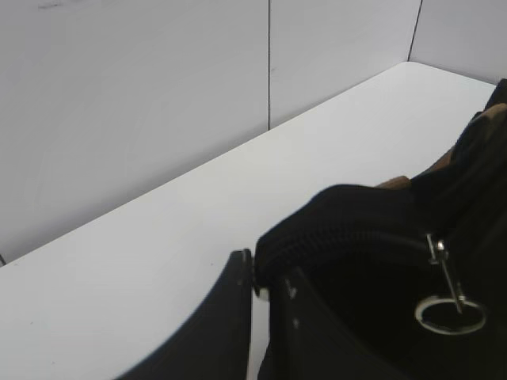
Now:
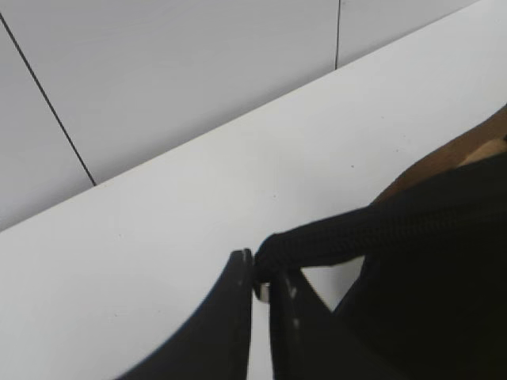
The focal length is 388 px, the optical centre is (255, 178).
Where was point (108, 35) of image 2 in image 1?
[10, 107]
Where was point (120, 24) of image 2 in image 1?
[24, 96]
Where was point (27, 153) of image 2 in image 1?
out of view
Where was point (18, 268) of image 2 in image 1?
out of view
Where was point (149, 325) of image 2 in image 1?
out of view
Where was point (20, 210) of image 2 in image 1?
out of view
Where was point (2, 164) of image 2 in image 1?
out of view
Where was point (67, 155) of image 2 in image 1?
out of view
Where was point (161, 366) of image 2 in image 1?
on the gripper
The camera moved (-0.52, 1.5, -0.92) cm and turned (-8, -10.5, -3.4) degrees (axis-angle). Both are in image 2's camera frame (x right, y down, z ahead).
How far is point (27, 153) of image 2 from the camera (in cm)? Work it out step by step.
Same point in image 1: out of view, so can't triangulate
Depth: about 41.3 cm
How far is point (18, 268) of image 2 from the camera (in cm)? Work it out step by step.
Same point in image 1: out of view, so can't triangulate
Depth: about 36.5 cm
